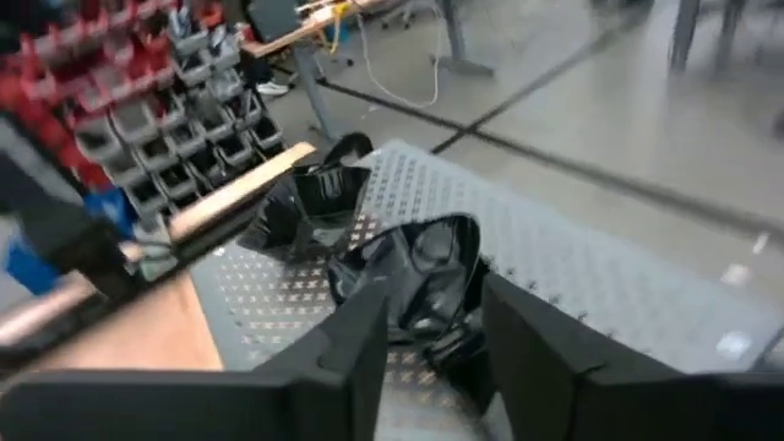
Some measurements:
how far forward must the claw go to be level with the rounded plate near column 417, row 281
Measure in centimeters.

approx. 10.9 centimeters

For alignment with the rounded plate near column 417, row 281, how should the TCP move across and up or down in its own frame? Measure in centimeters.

0.3 centimeters right, 5.7 centimeters down

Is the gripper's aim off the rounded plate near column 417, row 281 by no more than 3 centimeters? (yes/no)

no

